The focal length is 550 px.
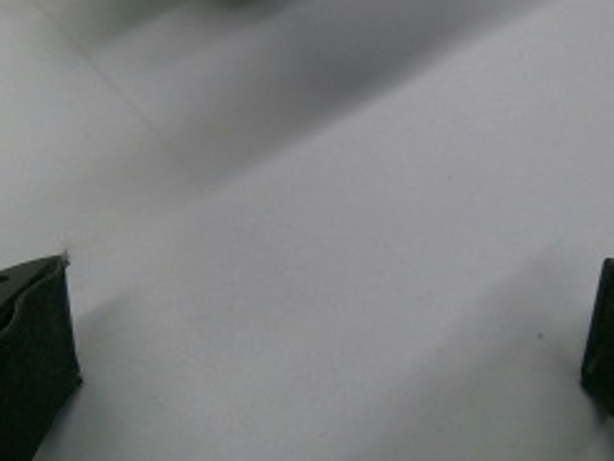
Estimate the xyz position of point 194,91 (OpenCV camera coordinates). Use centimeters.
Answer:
(-2.7, -3.3, 12.8)

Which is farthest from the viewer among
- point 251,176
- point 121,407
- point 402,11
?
point 402,11

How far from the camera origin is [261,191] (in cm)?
11.6

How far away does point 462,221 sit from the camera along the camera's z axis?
11.5 cm

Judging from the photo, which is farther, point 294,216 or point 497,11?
point 497,11

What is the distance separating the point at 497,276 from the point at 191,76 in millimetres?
83

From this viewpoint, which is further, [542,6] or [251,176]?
[542,6]

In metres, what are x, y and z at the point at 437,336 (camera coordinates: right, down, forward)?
(0.024, 0.020, 0.103)

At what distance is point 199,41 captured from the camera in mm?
136

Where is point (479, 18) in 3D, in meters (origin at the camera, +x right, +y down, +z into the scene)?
(0.044, -0.055, 0.144)

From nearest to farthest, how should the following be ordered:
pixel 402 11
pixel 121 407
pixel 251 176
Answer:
pixel 121 407, pixel 251 176, pixel 402 11

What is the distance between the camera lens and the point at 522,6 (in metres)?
0.147

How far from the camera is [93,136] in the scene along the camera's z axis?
0.121m

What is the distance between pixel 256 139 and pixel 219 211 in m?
0.020

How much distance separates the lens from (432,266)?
110 mm

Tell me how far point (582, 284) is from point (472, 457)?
4.2cm

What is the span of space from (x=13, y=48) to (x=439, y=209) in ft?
0.359

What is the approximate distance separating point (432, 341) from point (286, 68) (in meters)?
0.073

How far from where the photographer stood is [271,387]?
97 mm

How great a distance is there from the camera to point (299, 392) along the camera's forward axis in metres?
0.097

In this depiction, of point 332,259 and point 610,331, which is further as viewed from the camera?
point 332,259

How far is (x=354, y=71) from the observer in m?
0.134

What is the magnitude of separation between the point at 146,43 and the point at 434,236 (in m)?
0.084
